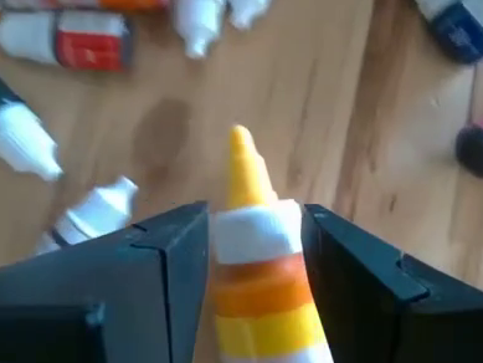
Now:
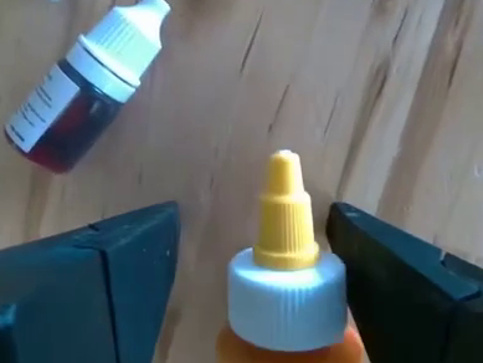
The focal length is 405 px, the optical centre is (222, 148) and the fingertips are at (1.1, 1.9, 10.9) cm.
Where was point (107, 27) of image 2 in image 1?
[88, 205]
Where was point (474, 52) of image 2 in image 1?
[364, 211]
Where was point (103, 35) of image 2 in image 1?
[86, 211]
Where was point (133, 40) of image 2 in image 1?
[107, 212]
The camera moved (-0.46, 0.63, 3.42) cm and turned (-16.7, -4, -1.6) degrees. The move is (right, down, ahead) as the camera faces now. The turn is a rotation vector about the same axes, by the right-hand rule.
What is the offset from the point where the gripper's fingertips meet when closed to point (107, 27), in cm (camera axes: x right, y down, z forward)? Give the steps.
Same point in image 1: (88, 205)
Lens distortion: small
Corrected for the turn = (88, 205) rotated by (16.7, 4, 1.6) degrees = (119, 83)
Shift in y = 83 - 27 = 56 px
Pixels from centre = 83 - 148 = -65 px
Depth = (focal length · move down - pixels from centre · move ahead) / shift = (405 · 0.63 - (-65) · 3.42) / 56 = (255.15 - (-222.3)) / 56 = 477.45 / 56 = 8.5 cm
Right of the camera = (x - centre x) · depth / focal length = (107 - 222) · 8.5 / 405 = -2.4 cm
Down from the camera = (y - centre y) · depth / focal length = (27 - 148) · 8.5 / 405 = -2.5 cm
From the fingertips = (right, down, depth) - fingertips = (-2.4, -2.5, 8.5) - (1.1, 1.9, 10.9) = (-3.5, -4.4, -2.4) cm
Between the fingers? no
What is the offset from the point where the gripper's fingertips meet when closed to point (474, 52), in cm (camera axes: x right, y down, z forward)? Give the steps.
Same point in image 1: (364, 211)
Lens distortion: small
Corrected for the turn = (364, 211) rotated by (16.7, 4, 1.6) degrees = (396, 97)
Shift in x = 396 - 474 = -78 px
Pixels from centre = 396 - 222 = 174 px
Depth = (focal length · move right - pixels from centre · move ahead) / shift = (405 · (-0.46) - 174 · 3.42) / (-78) = (-186.3 - 595.08) / (-78) = -781.38 / (-78) = 10.0 cm
Right of the camera = (x - centre x) · depth / focal length = (474 - 222) · 10.0 / 405 = 6.2 cm
Down from the camera = (y - centre y) · depth / focal length = (52 - 148) · 10.0 / 405 = -2.4 cm
From the fingertips = (right, down, depth) - fingertips = (6.2, -2.4, 10.0) - (1.1, 1.9, 10.9) = (5.1, -4.3, -0.9) cm
Between the fingers? no
